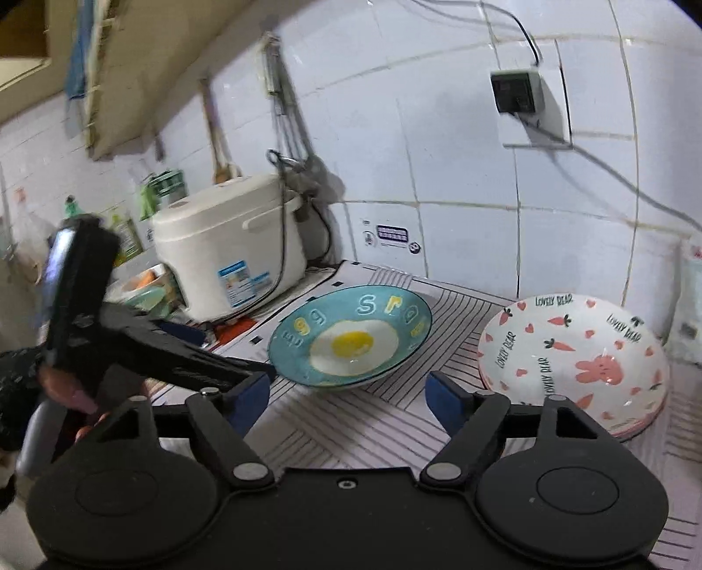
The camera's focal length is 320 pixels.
How far back from the lens is the spot at (392, 106)?
39 centimeters
How far away does the spot at (524, 92) sit from the point where this was shot?
21 centimeters
How far apart are the spot at (124, 451) and the spot at (589, 161) in real space, point to point?
41 centimeters
depth of the spot at (124, 451)
5 centimeters
Report the depth value at the spot at (589, 161).
25 centimeters
